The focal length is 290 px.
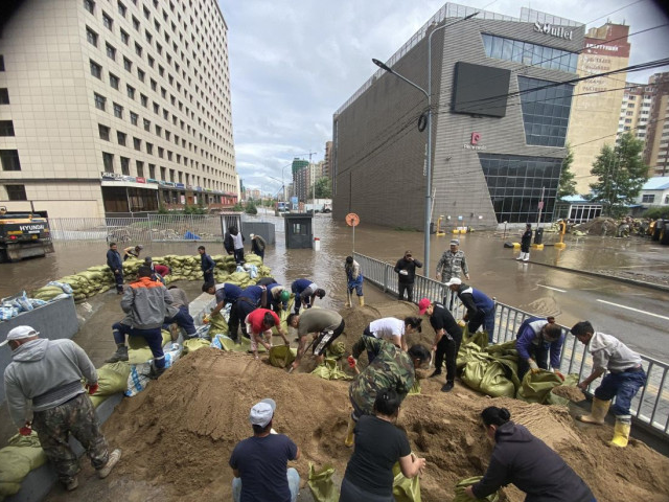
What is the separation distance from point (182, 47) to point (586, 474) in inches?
2132

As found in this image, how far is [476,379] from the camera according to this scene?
4.11m

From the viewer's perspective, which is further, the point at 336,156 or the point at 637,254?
the point at 336,156

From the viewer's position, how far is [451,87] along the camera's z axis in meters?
25.5

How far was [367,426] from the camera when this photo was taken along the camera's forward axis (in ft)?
7.09

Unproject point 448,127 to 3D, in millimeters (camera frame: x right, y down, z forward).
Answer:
(10016, -10874, 26084)

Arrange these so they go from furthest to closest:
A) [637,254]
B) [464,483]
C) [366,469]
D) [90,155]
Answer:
1. [90,155]
2. [637,254]
3. [464,483]
4. [366,469]

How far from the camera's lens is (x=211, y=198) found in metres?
54.5

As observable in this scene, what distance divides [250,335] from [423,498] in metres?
3.31

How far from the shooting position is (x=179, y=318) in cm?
496

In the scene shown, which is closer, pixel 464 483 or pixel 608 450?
pixel 464 483

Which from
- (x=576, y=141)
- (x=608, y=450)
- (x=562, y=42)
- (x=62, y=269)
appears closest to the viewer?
(x=608, y=450)

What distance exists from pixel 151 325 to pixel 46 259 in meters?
13.8

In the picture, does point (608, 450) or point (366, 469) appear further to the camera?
point (608, 450)

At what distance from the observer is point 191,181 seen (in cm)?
4400

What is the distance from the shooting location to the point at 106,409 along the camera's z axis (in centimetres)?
356

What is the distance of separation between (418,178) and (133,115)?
28997 millimetres

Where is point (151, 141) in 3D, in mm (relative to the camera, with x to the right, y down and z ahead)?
(-20262, -12024, 31724)

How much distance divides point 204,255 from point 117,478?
6.00 meters

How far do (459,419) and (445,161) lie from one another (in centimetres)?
2694

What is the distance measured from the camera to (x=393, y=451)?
81.8 inches

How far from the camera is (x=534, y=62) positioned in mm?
27287

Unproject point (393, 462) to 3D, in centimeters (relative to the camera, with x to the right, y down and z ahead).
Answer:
(41, 148, 206)
